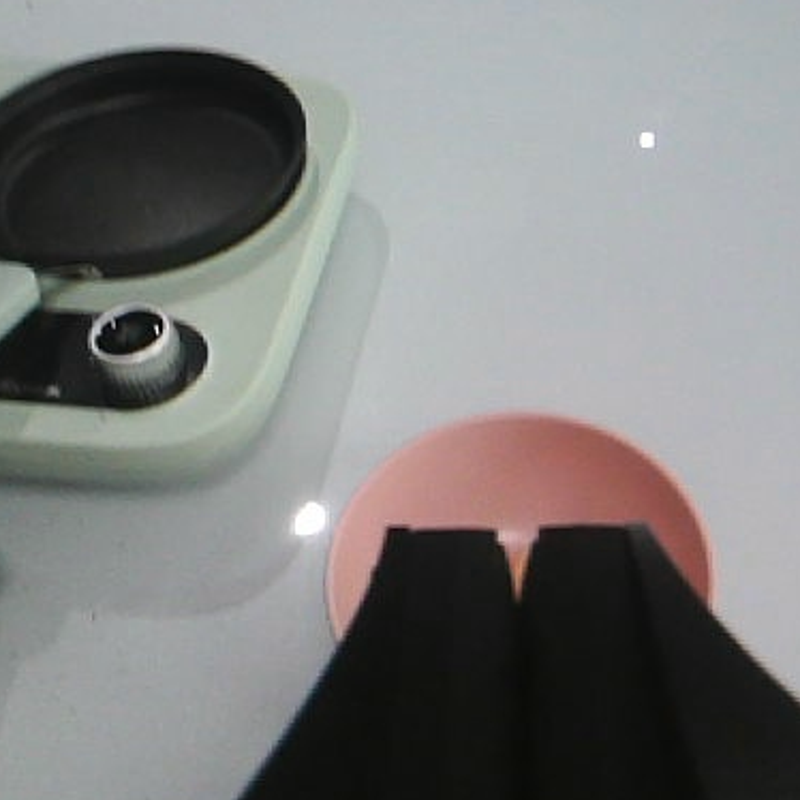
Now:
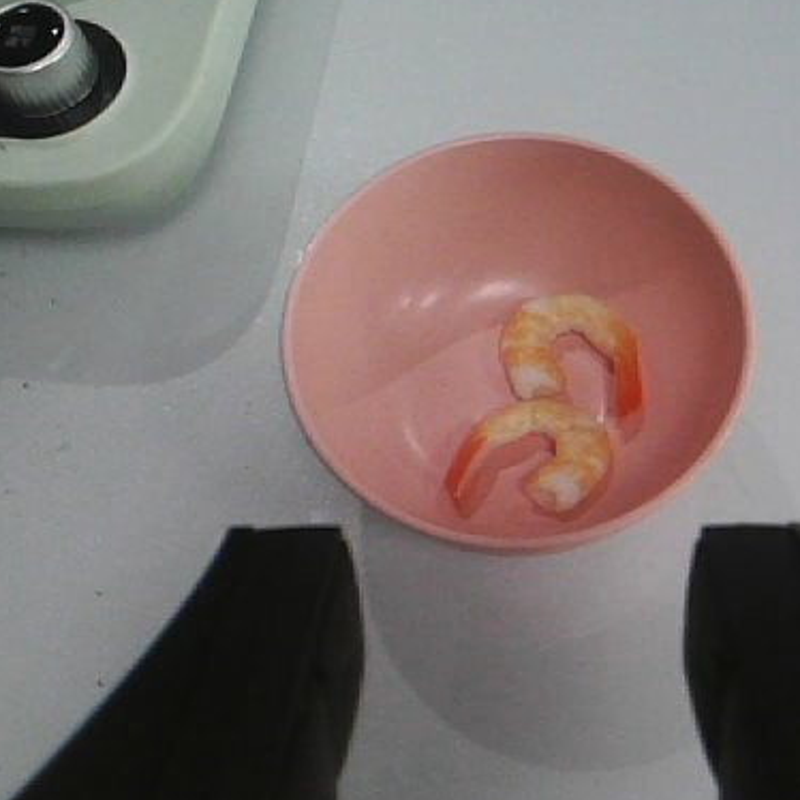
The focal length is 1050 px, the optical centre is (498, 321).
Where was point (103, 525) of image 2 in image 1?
[150, 744]
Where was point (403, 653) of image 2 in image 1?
out of view
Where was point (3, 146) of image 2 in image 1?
[102, 417]
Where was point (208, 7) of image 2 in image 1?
[273, 309]
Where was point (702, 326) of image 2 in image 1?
hidden
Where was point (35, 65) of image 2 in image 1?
[138, 355]
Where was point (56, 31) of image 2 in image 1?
[157, 329]
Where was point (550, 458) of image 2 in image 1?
hidden
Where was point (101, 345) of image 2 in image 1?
[159, 584]
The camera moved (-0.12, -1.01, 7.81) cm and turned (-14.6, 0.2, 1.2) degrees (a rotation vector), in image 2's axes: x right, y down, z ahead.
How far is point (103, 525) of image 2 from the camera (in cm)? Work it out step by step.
Match in image 1: (150, 744)
Lens distortion: small
Without the rotation = (150, 744) rotated by (14.6, -0.2, -1.2) degrees = (175, 463)
Shift in x = 175 - 103 = 72 px
Pixels from centre = 175 - 498 = -323 px
Depth = (focal length * move right - pixels from centre * move ahead) / shift = (1050 * (-0.12) - (-323) * 7.81) / 72 = (-126 - (-2522.63)) / 72 = 2396.63 / 72 = 33.3 cm
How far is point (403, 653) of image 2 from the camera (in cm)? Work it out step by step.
Match in image 1: out of view, so can't triangulate
Estimated depth ~ 31.7 cm
